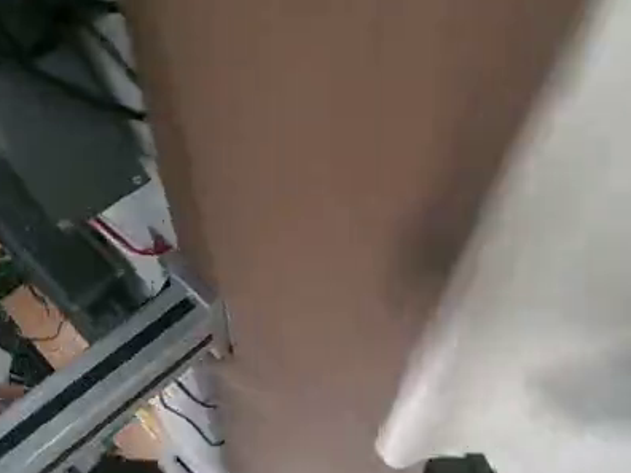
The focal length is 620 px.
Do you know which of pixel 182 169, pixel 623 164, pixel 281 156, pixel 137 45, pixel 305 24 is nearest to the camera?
pixel 623 164

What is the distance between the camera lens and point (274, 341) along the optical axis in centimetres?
33.6

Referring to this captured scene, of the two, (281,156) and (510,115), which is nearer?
(510,115)

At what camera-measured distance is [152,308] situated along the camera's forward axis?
388 mm

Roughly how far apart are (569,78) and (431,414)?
0.13 metres

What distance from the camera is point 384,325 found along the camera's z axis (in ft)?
0.74

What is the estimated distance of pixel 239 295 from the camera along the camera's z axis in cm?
33.4

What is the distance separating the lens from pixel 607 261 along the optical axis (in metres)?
0.13

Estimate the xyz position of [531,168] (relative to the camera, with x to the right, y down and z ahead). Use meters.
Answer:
(0.046, -0.015, 0.131)

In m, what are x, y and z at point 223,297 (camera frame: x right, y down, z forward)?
(-0.053, 0.035, 0.356)

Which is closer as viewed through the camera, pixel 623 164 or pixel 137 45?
pixel 623 164

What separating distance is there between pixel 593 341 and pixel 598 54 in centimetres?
7.3

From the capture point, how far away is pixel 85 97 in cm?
28.0

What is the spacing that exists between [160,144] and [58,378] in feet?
0.54

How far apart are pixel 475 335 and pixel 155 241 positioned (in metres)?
0.30

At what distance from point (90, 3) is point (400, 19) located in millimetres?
159

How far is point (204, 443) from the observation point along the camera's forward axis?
0.85 meters

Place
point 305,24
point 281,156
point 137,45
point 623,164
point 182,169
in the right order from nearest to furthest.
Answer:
point 623,164 → point 305,24 → point 281,156 → point 137,45 → point 182,169

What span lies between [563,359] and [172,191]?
0.710 ft

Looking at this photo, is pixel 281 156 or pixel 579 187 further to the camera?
pixel 281 156

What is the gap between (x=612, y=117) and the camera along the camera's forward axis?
0.362 feet

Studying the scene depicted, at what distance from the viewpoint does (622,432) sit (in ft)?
0.52

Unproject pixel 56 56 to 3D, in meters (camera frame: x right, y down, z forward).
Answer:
(-0.116, -0.080, 0.284)
